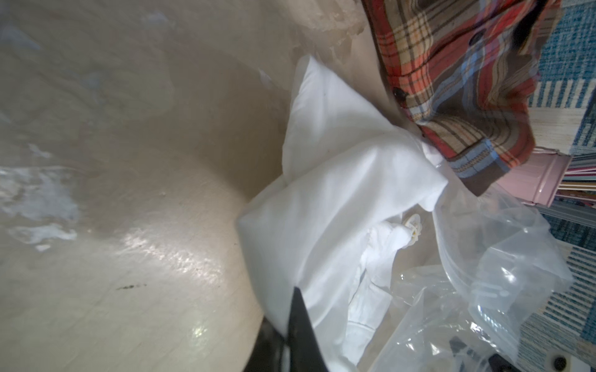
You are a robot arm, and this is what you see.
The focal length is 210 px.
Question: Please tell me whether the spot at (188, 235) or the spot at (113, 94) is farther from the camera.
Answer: spot at (188, 235)

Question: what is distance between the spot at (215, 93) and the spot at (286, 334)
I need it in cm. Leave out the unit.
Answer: 11.3

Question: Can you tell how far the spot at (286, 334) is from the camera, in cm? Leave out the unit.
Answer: 6.9

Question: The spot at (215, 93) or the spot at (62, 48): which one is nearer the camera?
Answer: spot at (62, 48)

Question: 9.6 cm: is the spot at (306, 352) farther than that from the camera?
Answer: Nope.

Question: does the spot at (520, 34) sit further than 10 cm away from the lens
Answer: Yep.

